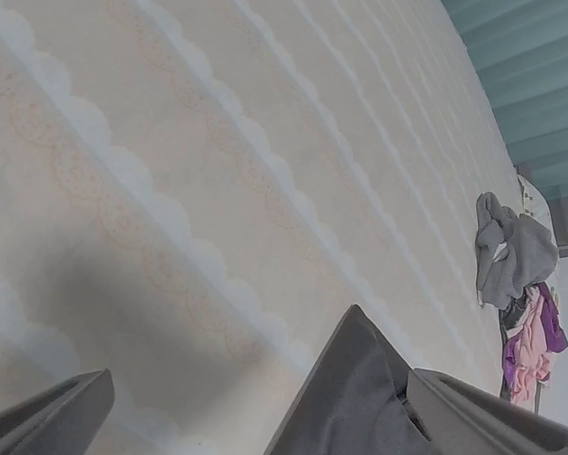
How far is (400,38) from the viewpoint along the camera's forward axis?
42.7cm

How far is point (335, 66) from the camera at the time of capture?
0.895 feet

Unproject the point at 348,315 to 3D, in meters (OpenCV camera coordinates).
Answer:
(0.045, 0.061, 0.220)

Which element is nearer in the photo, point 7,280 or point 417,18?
point 7,280

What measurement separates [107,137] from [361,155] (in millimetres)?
207

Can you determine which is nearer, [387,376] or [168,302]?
[168,302]

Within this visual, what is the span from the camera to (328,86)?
257mm

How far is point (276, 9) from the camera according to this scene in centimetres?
22.9

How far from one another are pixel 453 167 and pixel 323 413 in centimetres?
43.1

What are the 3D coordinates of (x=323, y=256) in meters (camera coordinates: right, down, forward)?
(0.027, 0.019, 0.219)

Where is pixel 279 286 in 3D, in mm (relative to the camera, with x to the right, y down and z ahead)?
(-3, 35, 187)

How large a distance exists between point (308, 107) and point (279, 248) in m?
0.112

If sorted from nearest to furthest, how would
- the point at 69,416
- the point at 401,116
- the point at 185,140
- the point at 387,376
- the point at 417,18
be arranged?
the point at 69,416
the point at 185,140
the point at 387,376
the point at 401,116
the point at 417,18

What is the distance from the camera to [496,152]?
893 mm

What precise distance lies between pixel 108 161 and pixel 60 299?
62 millimetres

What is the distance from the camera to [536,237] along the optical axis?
484 millimetres

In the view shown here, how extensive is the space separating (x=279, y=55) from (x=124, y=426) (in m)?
0.245

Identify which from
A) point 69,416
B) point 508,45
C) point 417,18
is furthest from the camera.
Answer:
point 508,45

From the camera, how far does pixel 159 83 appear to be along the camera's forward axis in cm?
15.1

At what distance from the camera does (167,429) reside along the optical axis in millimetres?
126

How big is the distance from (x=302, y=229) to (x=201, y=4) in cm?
16.1

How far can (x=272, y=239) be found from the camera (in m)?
0.188

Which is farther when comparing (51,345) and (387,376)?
(387,376)
